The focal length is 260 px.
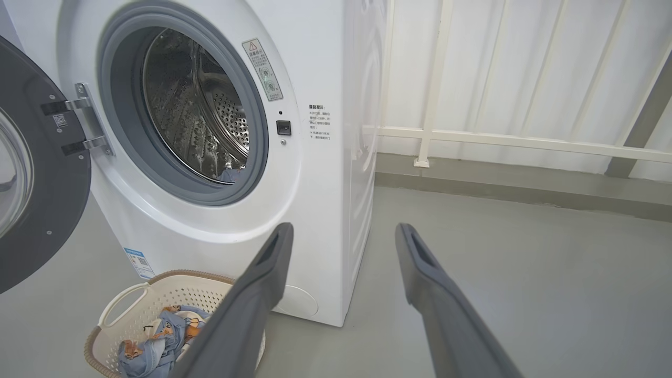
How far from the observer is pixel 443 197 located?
3.556ft

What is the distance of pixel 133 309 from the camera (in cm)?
49.0

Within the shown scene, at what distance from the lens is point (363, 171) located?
53.1cm

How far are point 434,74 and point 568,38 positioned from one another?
45.5cm

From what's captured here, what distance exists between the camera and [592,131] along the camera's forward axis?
95.7 centimetres

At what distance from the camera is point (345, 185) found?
14.99 inches

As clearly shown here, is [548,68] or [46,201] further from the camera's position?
[548,68]

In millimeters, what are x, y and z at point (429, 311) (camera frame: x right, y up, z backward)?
(26, -34, -71)

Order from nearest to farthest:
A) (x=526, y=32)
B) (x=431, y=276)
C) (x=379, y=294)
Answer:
(x=431, y=276), (x=379, y=294), (x=526, y=32)

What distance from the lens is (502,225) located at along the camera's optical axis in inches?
35.50

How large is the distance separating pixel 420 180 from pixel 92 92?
3.410ft

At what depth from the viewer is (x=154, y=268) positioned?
2.054ft

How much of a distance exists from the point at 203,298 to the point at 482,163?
1207 millimetres

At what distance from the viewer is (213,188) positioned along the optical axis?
1.696 feet

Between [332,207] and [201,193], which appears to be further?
[201,193]

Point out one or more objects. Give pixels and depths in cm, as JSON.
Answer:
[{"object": "white railing", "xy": [499, 138], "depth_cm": 100.9}]

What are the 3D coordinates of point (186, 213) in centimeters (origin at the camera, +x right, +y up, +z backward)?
(-29.8, -5.3, -52.0)

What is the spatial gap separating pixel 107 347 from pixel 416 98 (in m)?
1.157
